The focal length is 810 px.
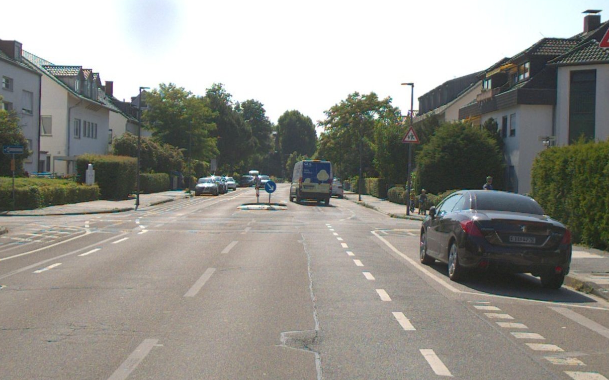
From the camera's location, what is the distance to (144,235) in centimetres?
2094

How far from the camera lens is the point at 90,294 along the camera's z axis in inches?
406

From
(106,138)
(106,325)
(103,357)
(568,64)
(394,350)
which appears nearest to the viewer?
(103,357)

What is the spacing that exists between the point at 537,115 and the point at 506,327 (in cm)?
3808

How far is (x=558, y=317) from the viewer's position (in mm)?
9408

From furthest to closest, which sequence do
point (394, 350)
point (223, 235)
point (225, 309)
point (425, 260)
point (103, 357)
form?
point (223, 235)
point (425, 260)
point (225, 309)
point (394, 350)
point (103, 357)

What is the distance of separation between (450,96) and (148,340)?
6325 cm

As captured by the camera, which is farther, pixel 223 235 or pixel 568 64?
pixel 568 64

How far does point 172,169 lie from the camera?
77446 mm

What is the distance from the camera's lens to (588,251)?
58.9ft

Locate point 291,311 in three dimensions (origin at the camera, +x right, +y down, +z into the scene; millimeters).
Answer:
(-150, 1308, 9133)

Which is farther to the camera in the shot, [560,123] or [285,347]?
[560,123]

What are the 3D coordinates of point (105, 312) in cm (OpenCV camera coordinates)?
(-218, 128, 888)

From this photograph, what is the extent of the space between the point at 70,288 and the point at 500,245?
6.20 meters

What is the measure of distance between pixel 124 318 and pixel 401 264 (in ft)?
22.5

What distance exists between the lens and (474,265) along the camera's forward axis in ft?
41.7

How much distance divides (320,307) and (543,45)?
1580 inches

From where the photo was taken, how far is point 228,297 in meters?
10.2

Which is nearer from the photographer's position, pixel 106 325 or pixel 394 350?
pixel 394 350

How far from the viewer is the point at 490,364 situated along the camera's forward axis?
6687 millimetres

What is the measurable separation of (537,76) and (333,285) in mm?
36387

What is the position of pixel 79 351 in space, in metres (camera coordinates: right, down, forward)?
(-1.91, 1.31, 6.90)

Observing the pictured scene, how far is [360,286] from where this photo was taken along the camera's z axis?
37.6ft
